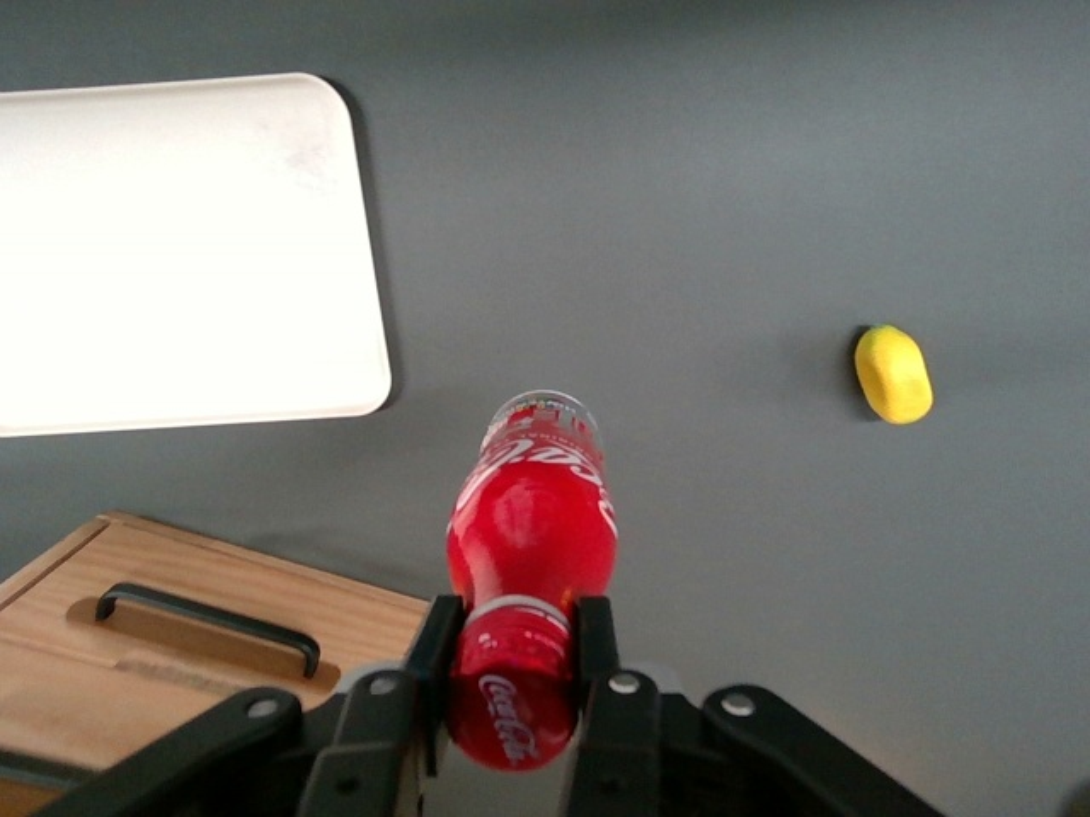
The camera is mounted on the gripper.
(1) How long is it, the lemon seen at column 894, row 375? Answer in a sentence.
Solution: At its longest, the lemon seen at column 894, row 375 measures roughly 8.0 centimetres.
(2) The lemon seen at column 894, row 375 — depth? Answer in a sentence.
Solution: The depth of the lemon seen at column 894, row 375 is 51.1 centimetres.
